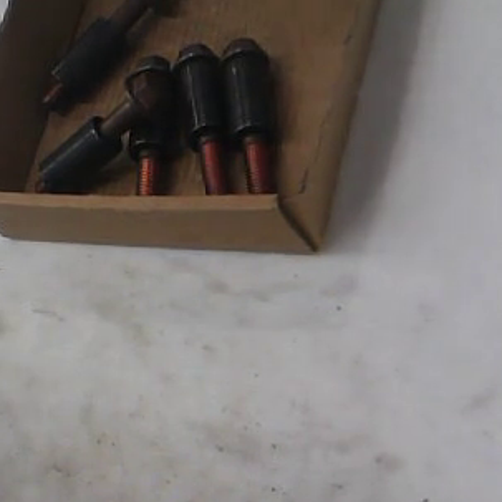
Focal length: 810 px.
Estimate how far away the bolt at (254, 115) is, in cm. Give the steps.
Real span ≈ 1.7 cm
Edge pixels: (229, 118), (274, 114)
Span in the image = √((274 − 229)² + (118 − 114)²) = 45 px
Distance = focal length × real span ÷ span in the image = 810 × 1.7 ÷ 45 = 30.6 cm
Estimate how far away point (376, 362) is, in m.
0.264
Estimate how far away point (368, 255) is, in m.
0.279
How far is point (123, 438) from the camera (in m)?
0.299
